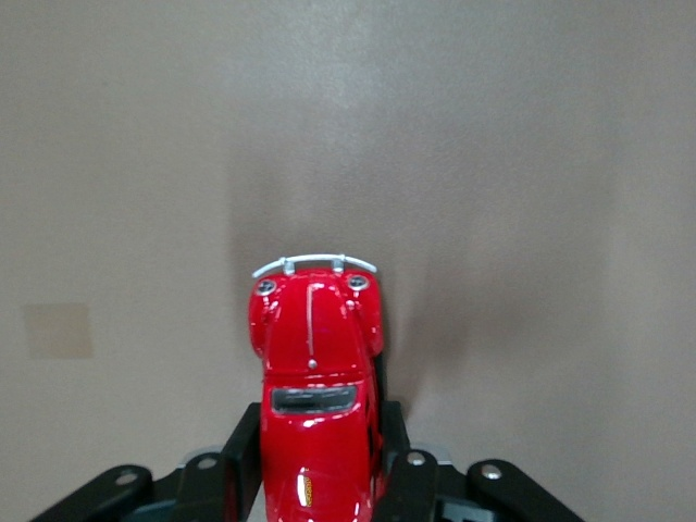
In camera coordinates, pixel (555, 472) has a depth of 0.16 m.
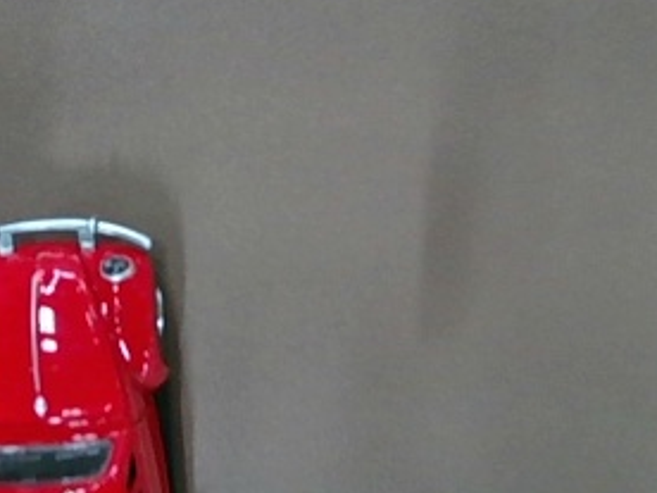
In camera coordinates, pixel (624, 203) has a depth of 0.20 m.
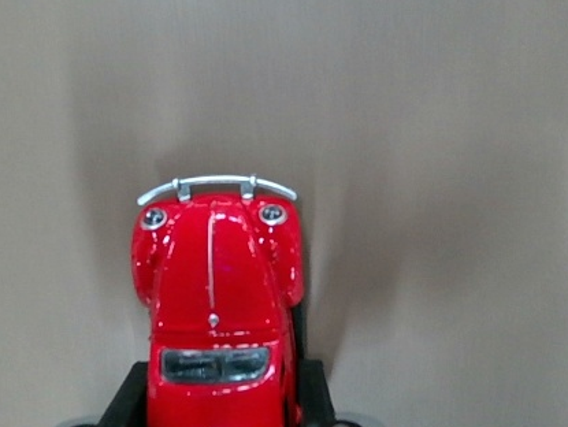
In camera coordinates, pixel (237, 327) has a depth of 0.13 m.
